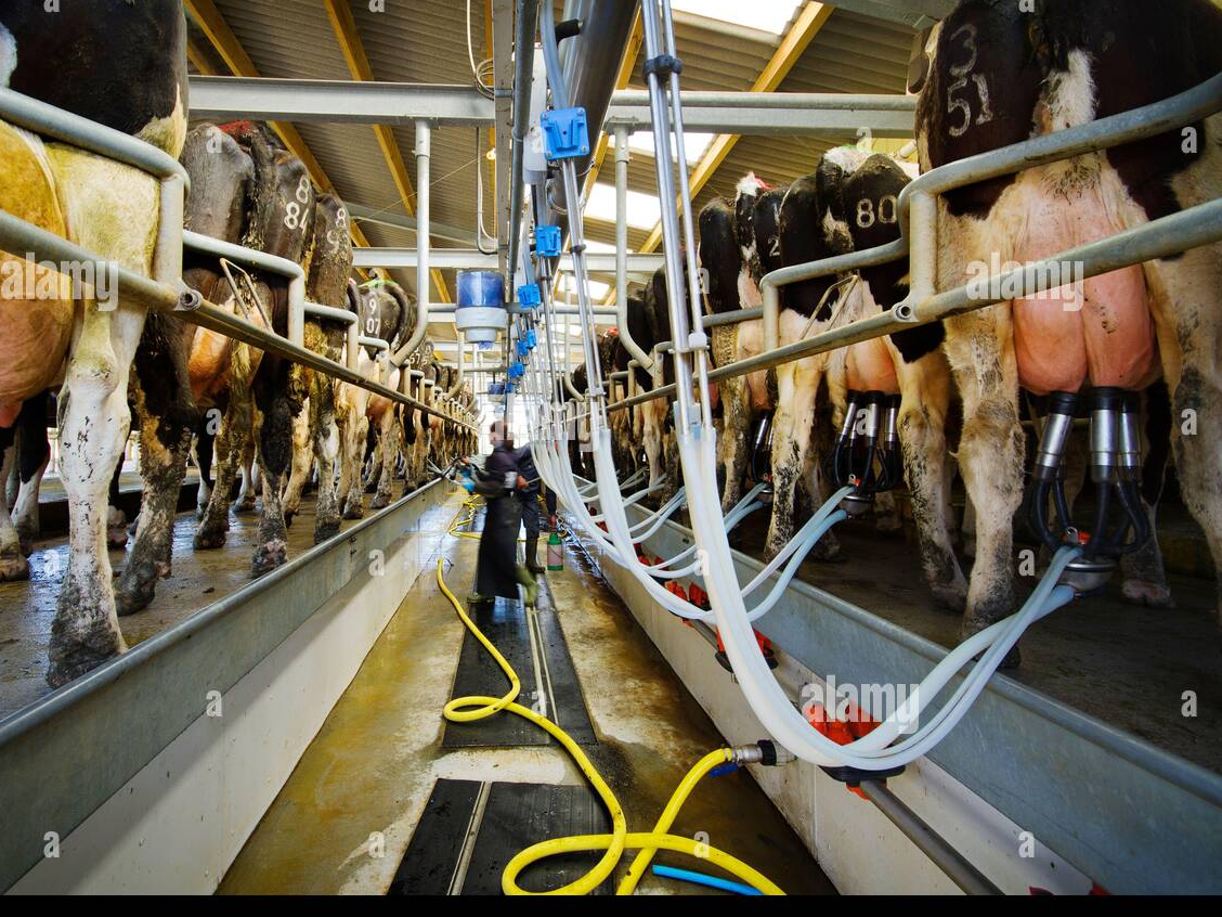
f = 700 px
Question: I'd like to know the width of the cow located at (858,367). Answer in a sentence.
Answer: It measures about 0.49 m.

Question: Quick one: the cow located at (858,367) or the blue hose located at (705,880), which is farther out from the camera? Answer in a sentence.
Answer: The cow is further away.

